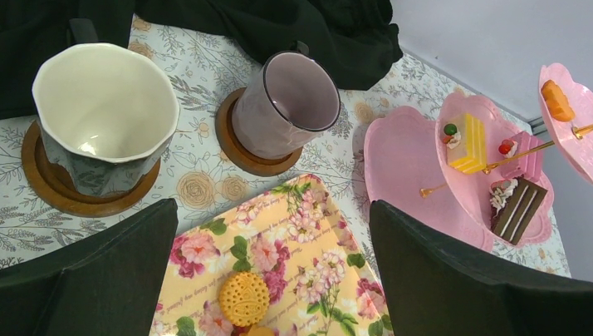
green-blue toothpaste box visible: no
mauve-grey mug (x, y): x=291, y=104
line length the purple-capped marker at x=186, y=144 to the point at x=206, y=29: not in view
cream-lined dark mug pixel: x=104, y=116
